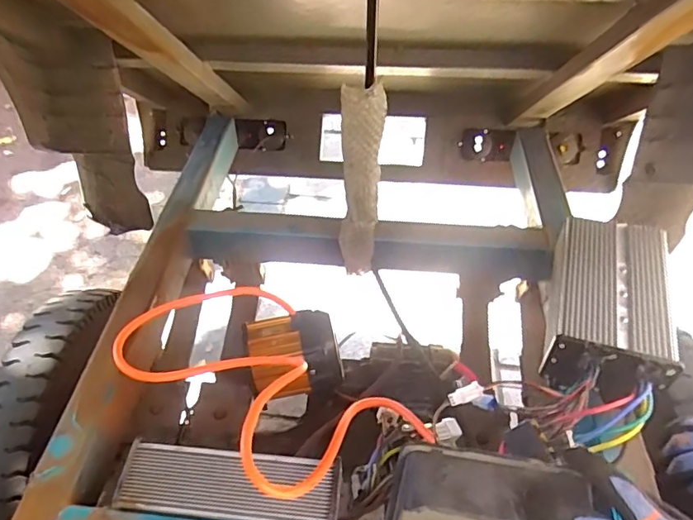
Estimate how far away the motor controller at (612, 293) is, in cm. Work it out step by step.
Endpoints: (612, 221), (612, 380)
True span ≈ 19.3 cm
Span in pixels = 380 - 221 = 159 px
Focal length ≈ 540 px
Distance from the camera = focal length · true span / span in pixels = 540 · 19.3 / 159 = 65.5 cm
